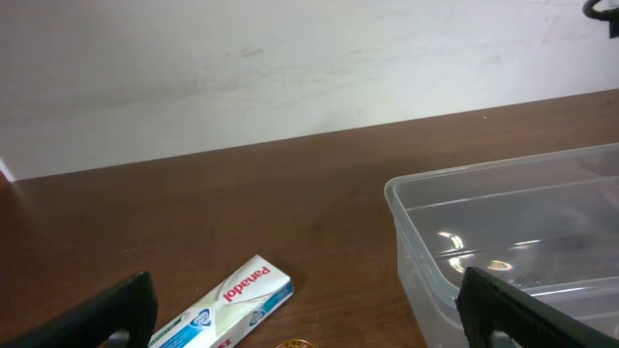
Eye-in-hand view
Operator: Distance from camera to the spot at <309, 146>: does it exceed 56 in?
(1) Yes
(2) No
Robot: 2
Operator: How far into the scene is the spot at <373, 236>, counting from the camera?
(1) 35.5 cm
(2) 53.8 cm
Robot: 1
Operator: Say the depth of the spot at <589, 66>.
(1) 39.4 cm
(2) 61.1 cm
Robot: 2
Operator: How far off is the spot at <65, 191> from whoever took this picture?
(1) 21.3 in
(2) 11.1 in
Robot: 1
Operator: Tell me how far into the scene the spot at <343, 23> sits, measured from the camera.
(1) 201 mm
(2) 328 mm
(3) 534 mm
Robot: 3
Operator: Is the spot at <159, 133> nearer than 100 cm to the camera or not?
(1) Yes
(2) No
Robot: 1
